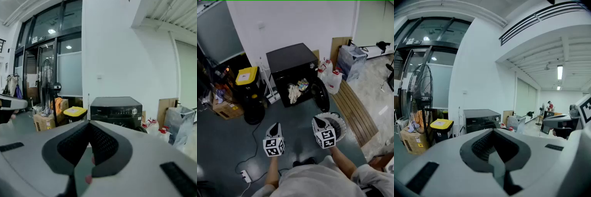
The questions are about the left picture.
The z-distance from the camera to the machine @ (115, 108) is 0.82 m.
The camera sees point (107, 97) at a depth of 1.29 m.
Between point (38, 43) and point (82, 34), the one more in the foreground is point (82, 34).
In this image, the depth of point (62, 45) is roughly 1.75 m.
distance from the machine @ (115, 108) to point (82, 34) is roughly 1.74 m
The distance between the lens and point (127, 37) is 1.26 m.
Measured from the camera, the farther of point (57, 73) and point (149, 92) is point (57, 73).
